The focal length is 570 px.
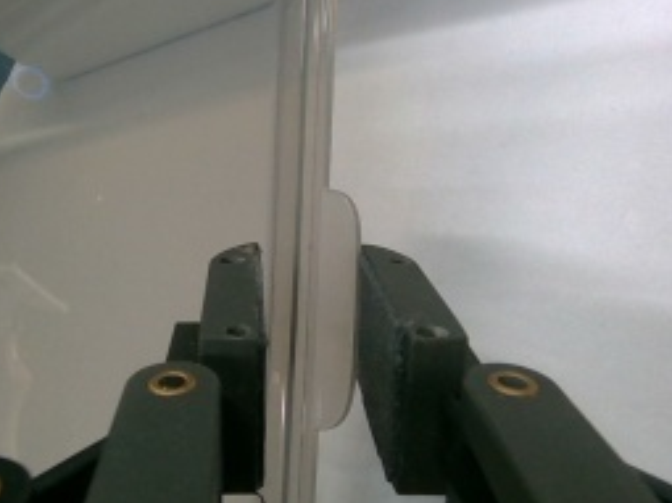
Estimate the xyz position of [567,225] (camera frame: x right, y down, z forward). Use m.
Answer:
(0.044, -0.005, 0.117)

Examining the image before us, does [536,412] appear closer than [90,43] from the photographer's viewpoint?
Yes

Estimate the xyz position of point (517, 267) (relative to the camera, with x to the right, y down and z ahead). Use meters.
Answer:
(0.035, 0.003, 0.118)

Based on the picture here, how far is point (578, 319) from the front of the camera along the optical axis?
10.9cm

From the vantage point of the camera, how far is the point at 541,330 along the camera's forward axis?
0.364 feet

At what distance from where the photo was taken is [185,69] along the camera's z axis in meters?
0.218

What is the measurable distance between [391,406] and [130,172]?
0.172 metres

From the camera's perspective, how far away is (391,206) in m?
0.140

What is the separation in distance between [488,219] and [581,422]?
66 millimetres

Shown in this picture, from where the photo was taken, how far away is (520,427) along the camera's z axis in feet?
0.213

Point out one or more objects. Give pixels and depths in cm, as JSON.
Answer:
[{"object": "lid", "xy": [101, 211], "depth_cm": 22.0}]

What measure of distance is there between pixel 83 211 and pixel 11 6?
0.093 m

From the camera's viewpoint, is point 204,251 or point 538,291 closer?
point 538,291

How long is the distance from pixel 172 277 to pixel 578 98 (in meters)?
0.125

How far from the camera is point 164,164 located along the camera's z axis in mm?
207

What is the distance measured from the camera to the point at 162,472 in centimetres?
5.4

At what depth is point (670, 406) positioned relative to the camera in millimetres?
96

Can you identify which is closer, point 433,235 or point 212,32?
point 433,235
